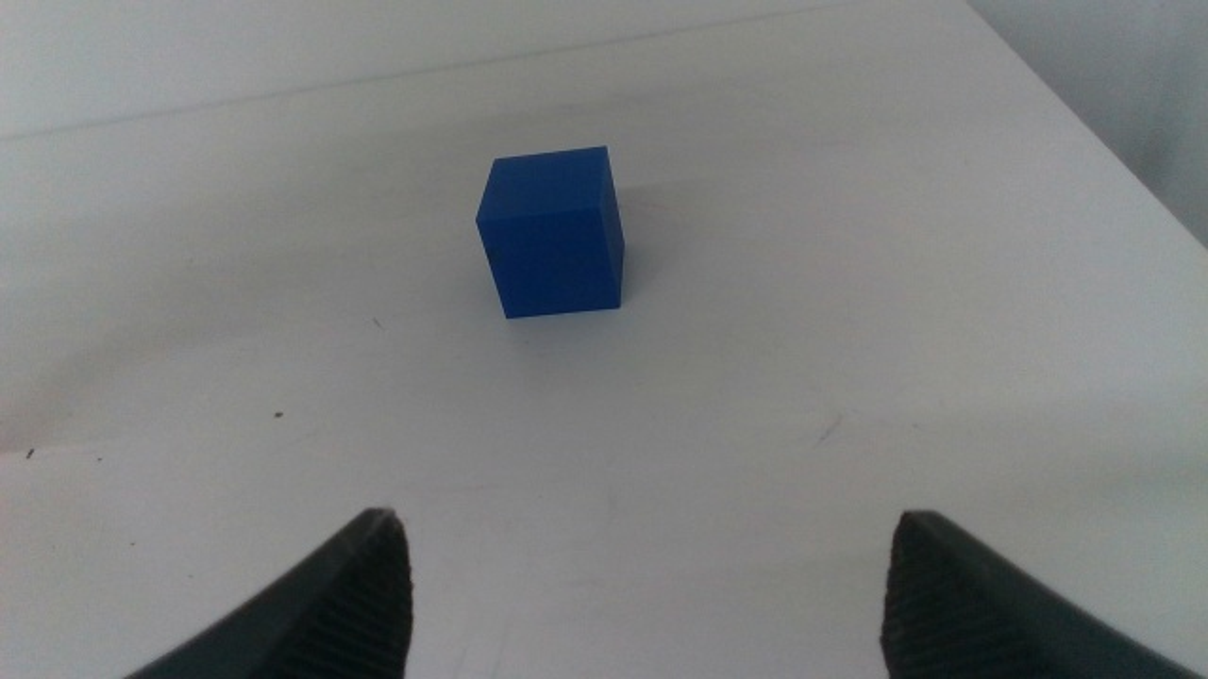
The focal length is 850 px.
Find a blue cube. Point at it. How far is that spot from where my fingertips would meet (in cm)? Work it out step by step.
Where the fingertips would meet: pixel (643, 573), depth ≈ 11.9 cm
Blue cube: pixel (548, 210), depth ≈ 33.3 cm
Ahead = object depth − fingertip depth = 33.3 − 11.9 = 21.4 cm
Right of the fingertips ≈ -2.4 cm
Down from the fingertips ≈ -8.4 cm
Distance = √(ahead² + right² + down²) = √(21.4² + (-2.4)² + (-8.4)²) = 23.1 cm
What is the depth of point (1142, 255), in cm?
32.8
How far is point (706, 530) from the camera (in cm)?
26.3
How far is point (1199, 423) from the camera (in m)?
0.262
